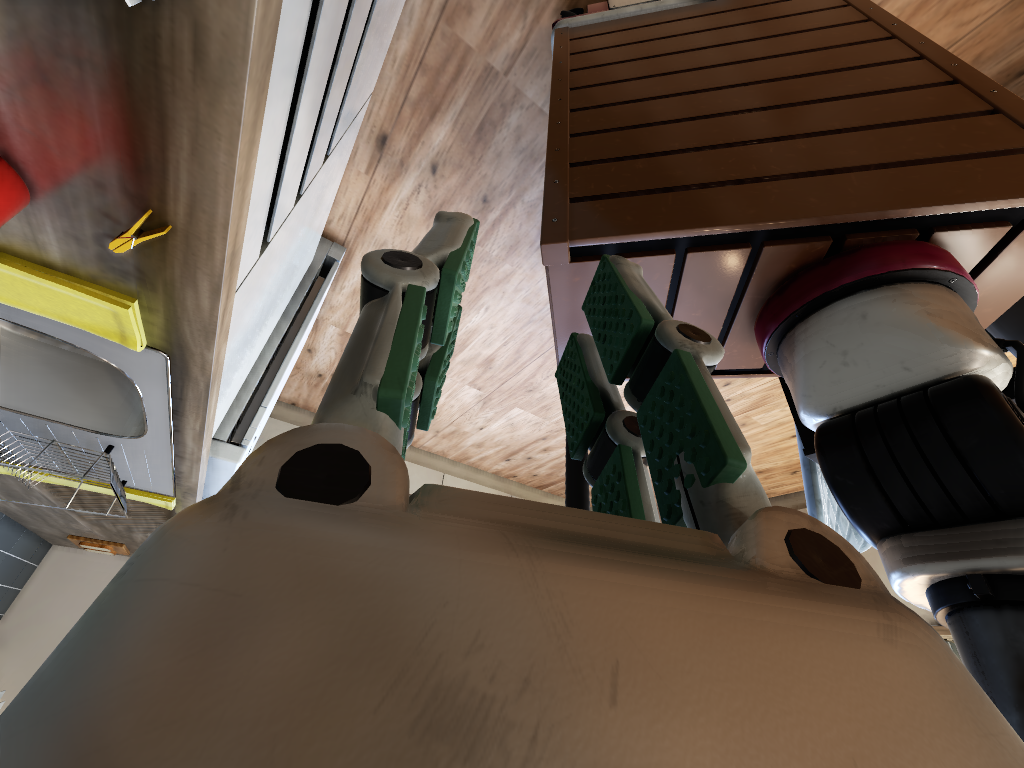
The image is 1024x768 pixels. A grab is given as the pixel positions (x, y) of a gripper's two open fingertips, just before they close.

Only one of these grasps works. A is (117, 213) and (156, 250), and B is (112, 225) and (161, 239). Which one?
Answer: A

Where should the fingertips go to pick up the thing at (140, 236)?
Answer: [[115, 215], [158, 247]]

